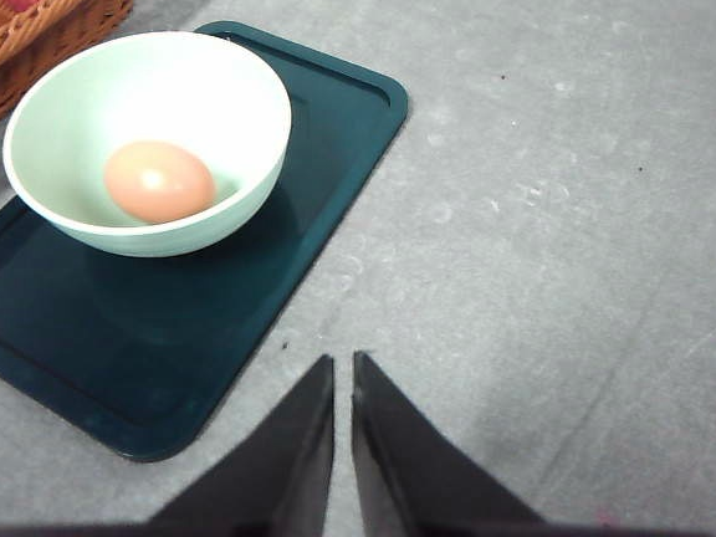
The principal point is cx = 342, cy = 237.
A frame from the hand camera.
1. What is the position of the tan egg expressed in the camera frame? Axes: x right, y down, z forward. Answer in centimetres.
[-8.7, -2.6, 27.0]
